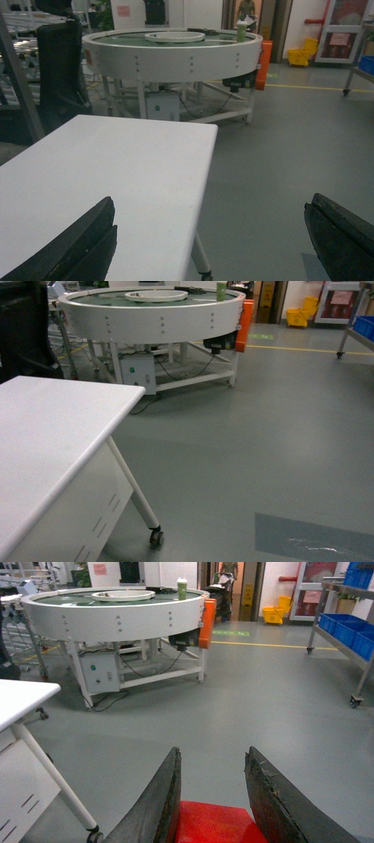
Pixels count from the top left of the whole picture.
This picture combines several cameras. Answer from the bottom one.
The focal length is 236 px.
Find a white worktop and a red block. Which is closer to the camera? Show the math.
White worktop: at (20, 699), depth ≈ 66.4 cm
Red block: at (213, 827), depth ≈ 7.9 cm
Depths: 7.9 < 66.4
Answer: red block
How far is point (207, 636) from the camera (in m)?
2.074
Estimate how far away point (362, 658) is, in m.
2.025
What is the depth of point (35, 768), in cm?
82.1
